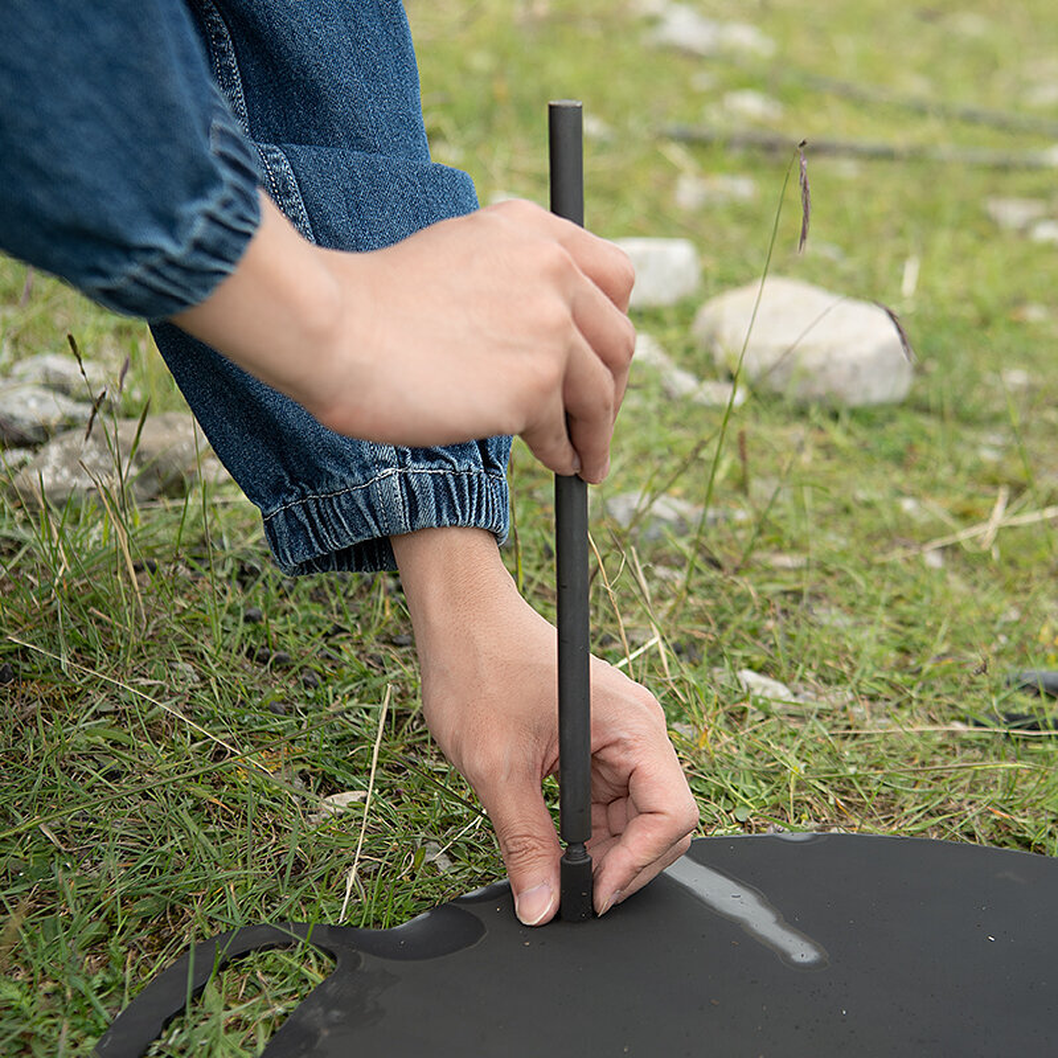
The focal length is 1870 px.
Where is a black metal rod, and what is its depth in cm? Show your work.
Position in the image: (574, 577)
Endpoints: (568, 101), (574, 921)
Size in the image = √((574 - 568)² + (921 - 101)²) = 820 px
Actual size ≈ 30.0 cm
Depth = focal length · actual size / size in the image = 1870 · 30.0 / 820 = 68.4 cm
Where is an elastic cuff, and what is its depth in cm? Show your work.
Position in the image: (384, 517)
Endpoints: (270, 544), (505, 488)
Size in the image = √((505 - 270)² + (544 - 488)²) = 242 px
Actual size ≈ 9.7 cm
Depth = focal length · actual size / size in the image = 1870 · 9.7 / 242 = 75.0 cm
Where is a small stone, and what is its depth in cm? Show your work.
Position in the image: (807, 343)
Endpoints: (698, 314), (910, 372)
Size in the image = √((910 - 698)² + (372 - 314)²) = 220 px
Actual size ≈ 14.5 cm
Depth = focal length · actual size / size in the image = 1870 · 14.5 / 220 = 123.2 cm
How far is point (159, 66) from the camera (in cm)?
57.1
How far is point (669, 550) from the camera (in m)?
0.994
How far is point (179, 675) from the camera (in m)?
0.824
